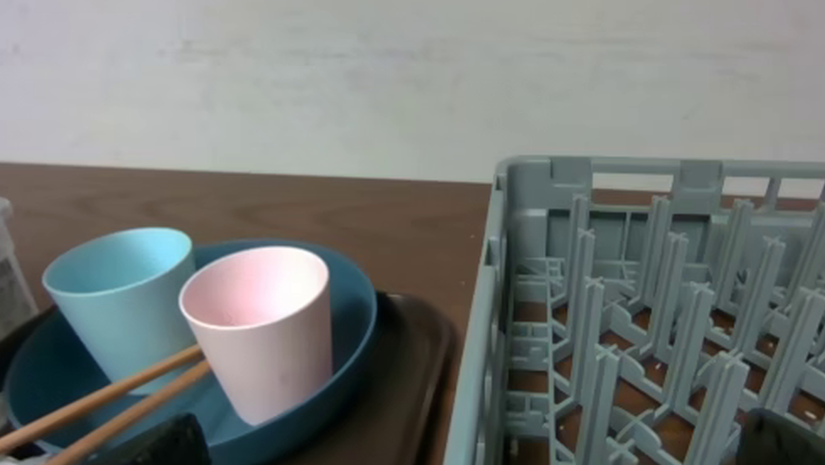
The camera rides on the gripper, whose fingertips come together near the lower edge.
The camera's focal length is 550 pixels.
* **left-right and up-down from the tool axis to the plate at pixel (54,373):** Left 0.232 m, down 0.116 m.
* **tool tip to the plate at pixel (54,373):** 0.316 m.
